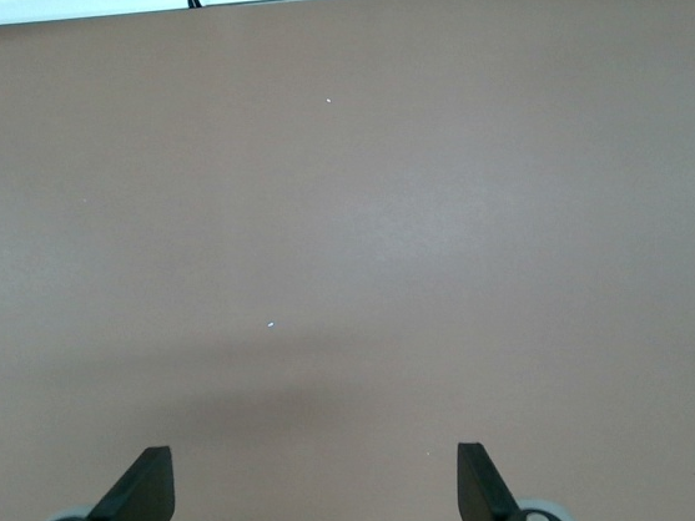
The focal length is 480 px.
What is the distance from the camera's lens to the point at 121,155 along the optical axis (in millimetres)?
626

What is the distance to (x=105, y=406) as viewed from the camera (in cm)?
61.7

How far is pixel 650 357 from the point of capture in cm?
60.7

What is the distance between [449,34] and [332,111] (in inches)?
7.06

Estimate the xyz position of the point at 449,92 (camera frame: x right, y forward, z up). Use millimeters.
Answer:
(130, 621, 214)

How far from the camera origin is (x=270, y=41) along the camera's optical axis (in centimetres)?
62.7

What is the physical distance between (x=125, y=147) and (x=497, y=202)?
0.483m

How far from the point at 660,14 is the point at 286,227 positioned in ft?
1.798

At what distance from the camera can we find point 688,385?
1.985ft

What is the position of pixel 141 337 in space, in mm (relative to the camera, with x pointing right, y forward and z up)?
(-266, 619, -99)

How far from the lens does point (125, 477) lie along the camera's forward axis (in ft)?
0.416

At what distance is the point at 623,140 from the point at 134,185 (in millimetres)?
629

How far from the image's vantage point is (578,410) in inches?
23.88

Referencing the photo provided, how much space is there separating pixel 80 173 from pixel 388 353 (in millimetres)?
461

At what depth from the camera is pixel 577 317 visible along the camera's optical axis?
610mm

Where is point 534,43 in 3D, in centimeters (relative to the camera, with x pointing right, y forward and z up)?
(23.9, 62.1, 27.8)

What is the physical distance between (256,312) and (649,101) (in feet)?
1.865

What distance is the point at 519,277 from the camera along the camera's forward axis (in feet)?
2.011
